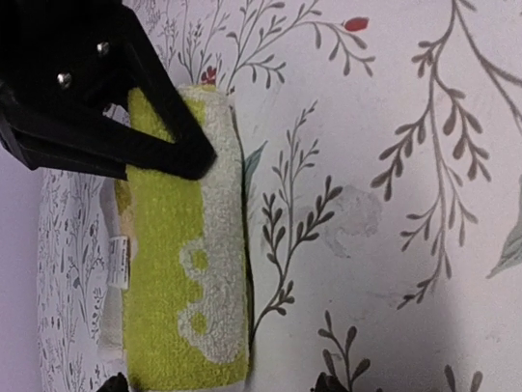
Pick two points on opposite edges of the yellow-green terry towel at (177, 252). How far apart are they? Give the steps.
Real size: about 4.3 cm
Endpoints: (132, 254), (244, 250)
Apparent size = sqrt((244 - 132)^2 + (254 - 250)^2) = 112 px
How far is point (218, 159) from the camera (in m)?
0.132
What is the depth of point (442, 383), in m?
0.068
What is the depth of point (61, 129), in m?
0.104
